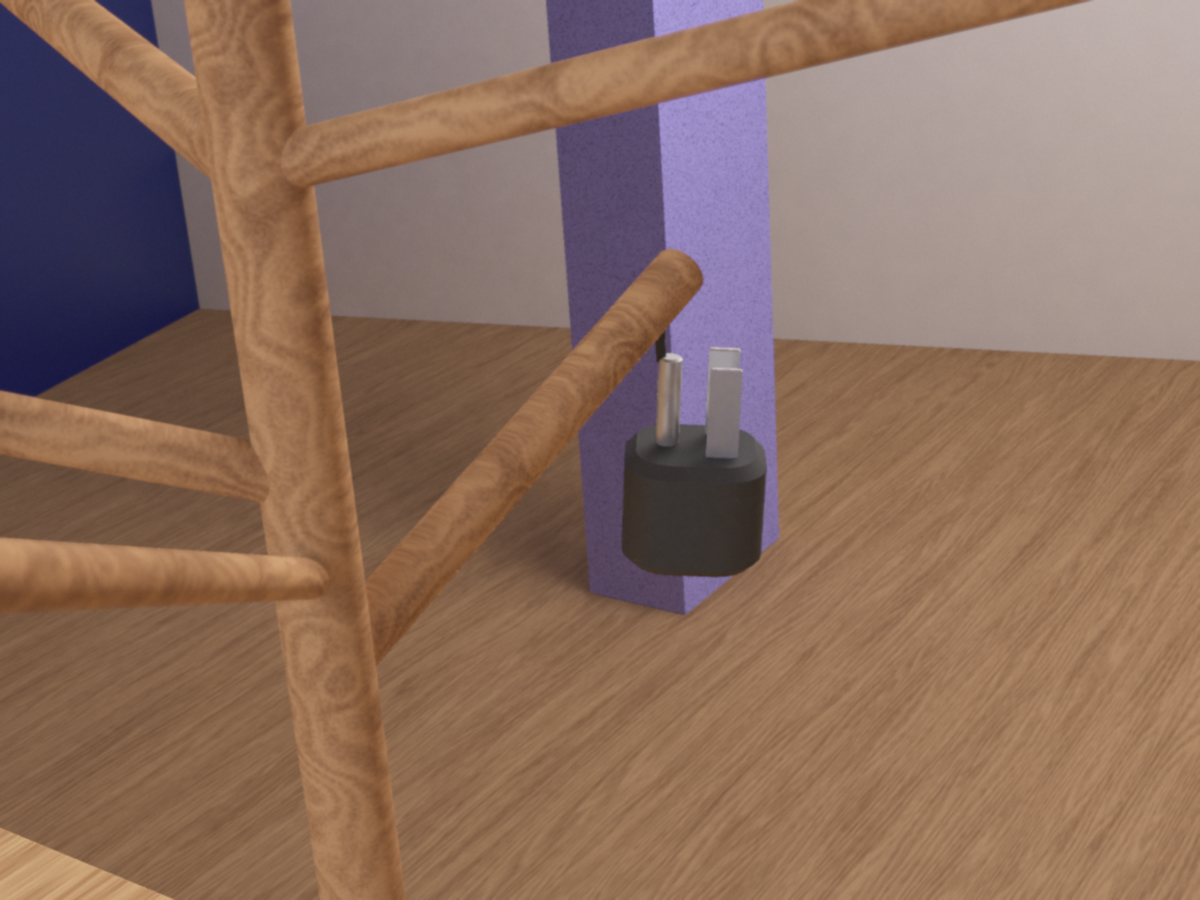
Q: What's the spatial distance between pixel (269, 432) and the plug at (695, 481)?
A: Somewhere around 10.4 centimeters.
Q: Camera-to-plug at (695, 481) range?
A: Roughly 33.8 centimeters from the viewpoint.
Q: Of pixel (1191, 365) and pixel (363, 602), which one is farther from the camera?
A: That's pixel (1191, 365).
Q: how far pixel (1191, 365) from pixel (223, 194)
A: I get 338.6 centimeters.
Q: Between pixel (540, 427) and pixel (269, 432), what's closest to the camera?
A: Pixel (269, 432), it seems.
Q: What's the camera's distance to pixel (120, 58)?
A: I'd say 27.9 centimeters.
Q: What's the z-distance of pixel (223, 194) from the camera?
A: Maybe 24.8 centimeters.
